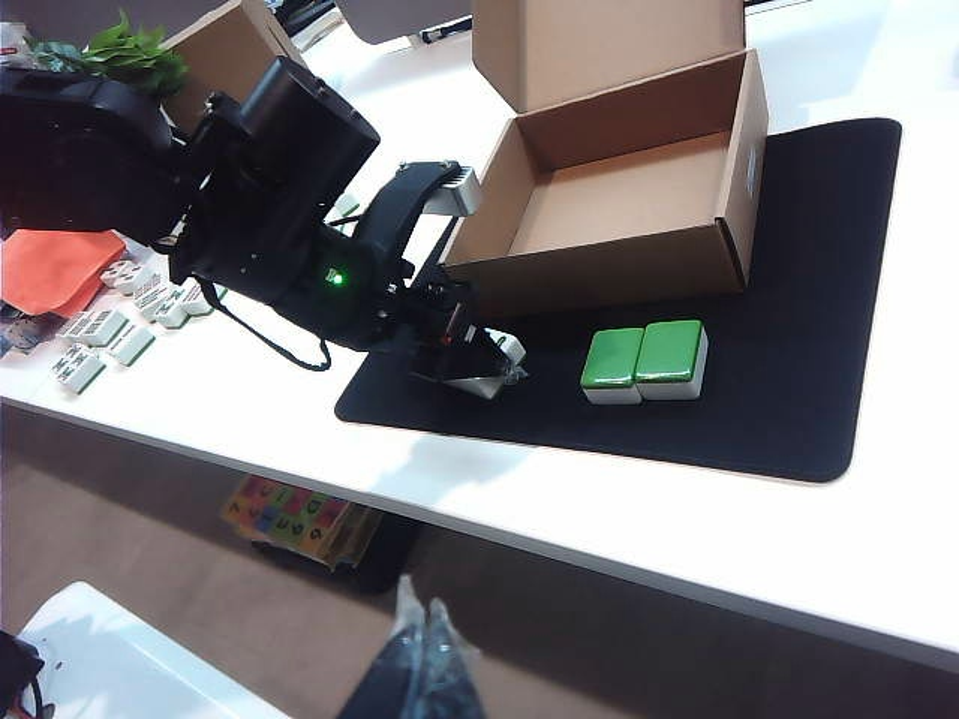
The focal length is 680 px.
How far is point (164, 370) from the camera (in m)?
0.715
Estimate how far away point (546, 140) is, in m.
0.583
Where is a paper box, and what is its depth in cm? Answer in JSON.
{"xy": [621, 179], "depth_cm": 55.8}
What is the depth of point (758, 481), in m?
0.341
